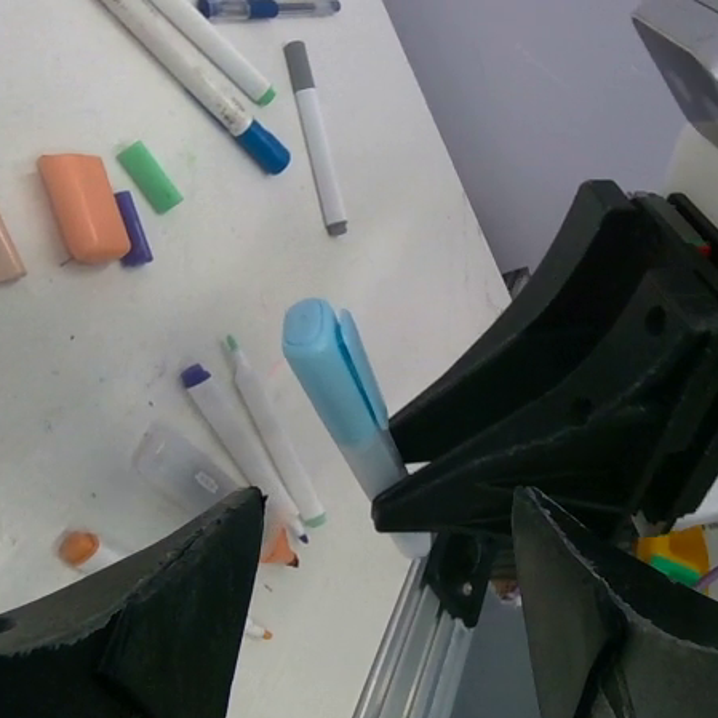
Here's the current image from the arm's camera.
(1) how far forward along the tool axis is the long white plastic pen barrel at pixel [195, 72] relative to the finger tips
In m, please. Round it. Tell me briefly.
Solution: Around 0.24 m forward.
(2) How far do I need to slide sideways to line up with the long white plastic pen barrel at pixel [195, 72]? In m, please. Round it. Tell me briefly.
Solution: Close to 0.10 m to the left.
